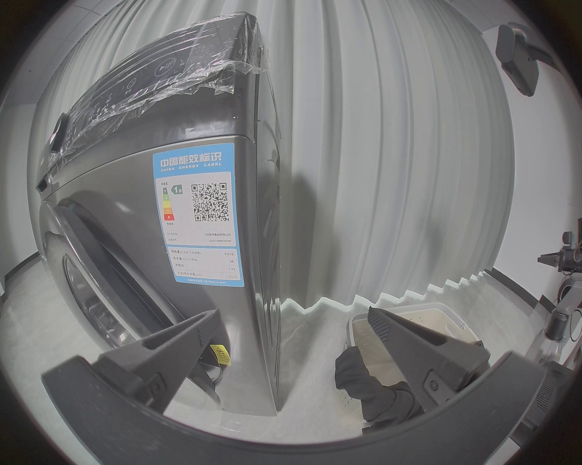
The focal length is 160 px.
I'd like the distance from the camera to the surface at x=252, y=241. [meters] I'd say 0.12 m.
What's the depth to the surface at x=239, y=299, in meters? The depth is 0.13 m.
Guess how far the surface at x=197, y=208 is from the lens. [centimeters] It's about 10 cm away.
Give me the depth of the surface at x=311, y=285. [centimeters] The surface at x=311, y=285 sits about 77 cm away.
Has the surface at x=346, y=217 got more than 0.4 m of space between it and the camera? yes
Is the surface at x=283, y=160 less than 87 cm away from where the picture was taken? yes
